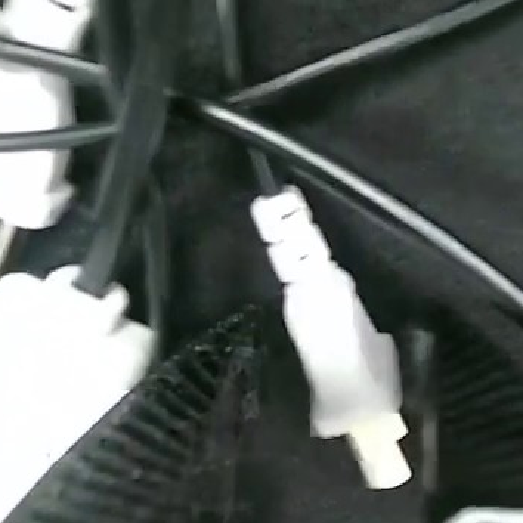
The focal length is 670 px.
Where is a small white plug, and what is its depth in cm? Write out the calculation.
Position in the image: (349, 359)
Opposite edges: (297, 189), (382, 487)
Size in pixels = sqrt((382 - 297)^2 + (487 - 189)^2) = 310 px
Physical size ≈ 5.3 cm
Depth = focal length * physical size / size in pixels = 670 * 5.3 / 310 = 11.5 cm
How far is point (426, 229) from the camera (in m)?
0.087
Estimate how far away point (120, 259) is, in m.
0.097
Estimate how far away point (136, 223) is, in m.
0.097
